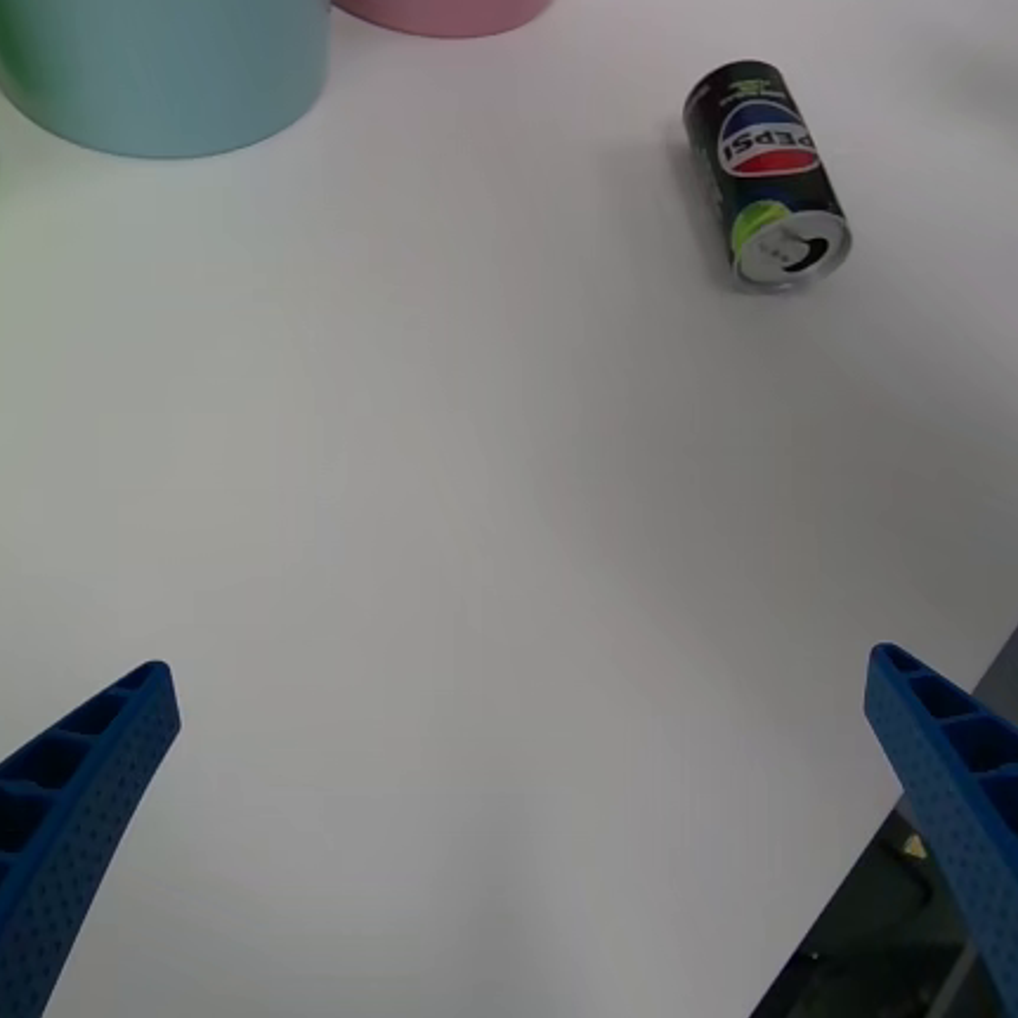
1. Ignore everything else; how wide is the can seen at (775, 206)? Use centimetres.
4.8 cm, roughly.
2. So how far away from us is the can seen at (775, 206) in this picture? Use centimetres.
About 39.0 cm from the camera.
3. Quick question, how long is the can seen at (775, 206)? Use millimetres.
Roughly 110 mm.
